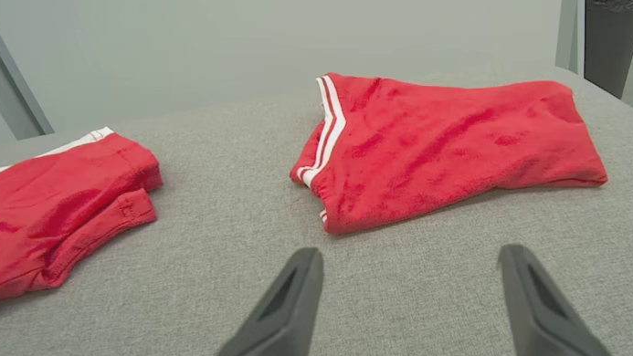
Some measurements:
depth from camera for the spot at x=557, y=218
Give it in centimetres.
25.6
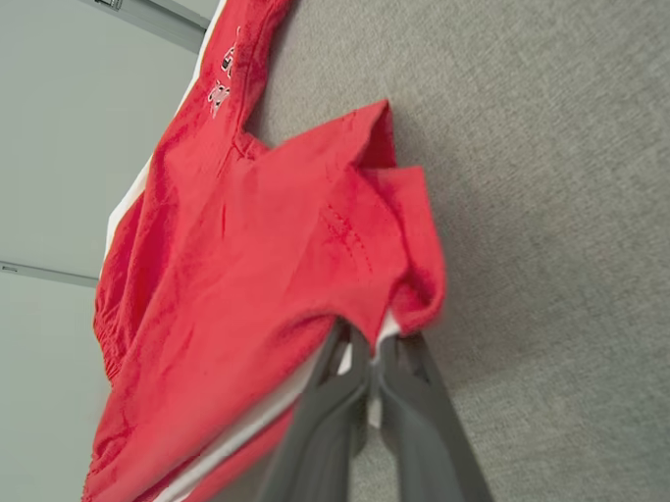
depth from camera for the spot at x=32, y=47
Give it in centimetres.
75.6
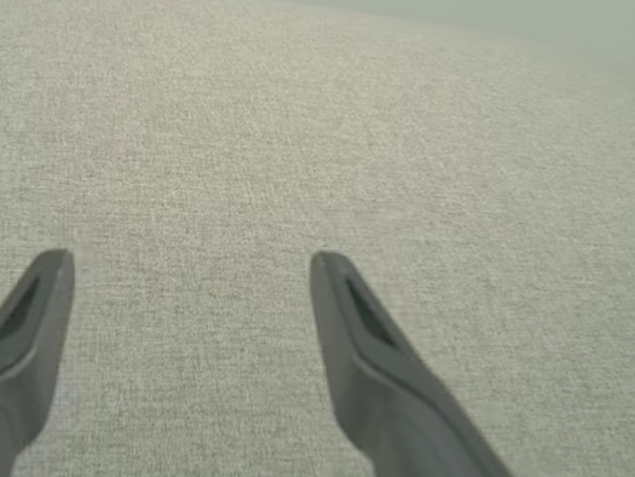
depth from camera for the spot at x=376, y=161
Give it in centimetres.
29.7
